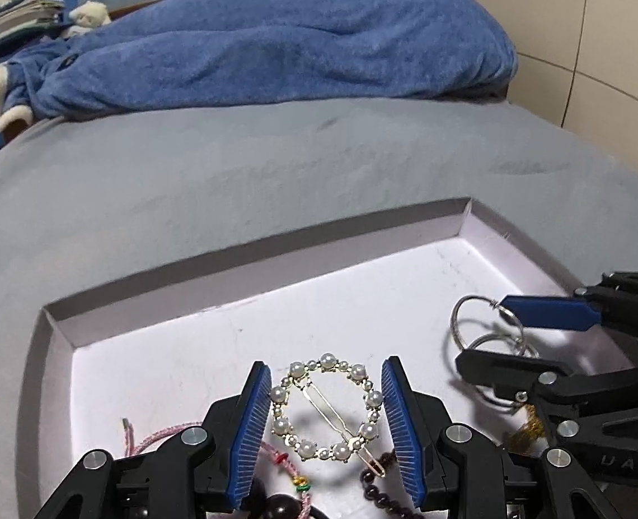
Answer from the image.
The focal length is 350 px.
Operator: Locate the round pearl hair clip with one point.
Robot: (328, 408)
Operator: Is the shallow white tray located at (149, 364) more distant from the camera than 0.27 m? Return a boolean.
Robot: false
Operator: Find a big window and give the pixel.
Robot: I can't answer that: there isn't a big window in the photo.
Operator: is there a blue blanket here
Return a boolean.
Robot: true
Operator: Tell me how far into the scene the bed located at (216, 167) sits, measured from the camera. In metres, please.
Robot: The bed located at (216, 167) sits about 0.366 m away.
